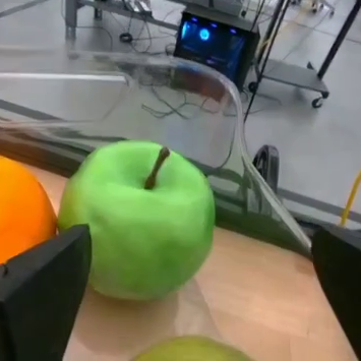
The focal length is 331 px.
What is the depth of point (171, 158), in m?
0.159
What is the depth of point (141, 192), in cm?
14.1
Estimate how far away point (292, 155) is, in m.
1.901
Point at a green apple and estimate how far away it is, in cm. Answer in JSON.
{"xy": [137, 216], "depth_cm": 13.5}
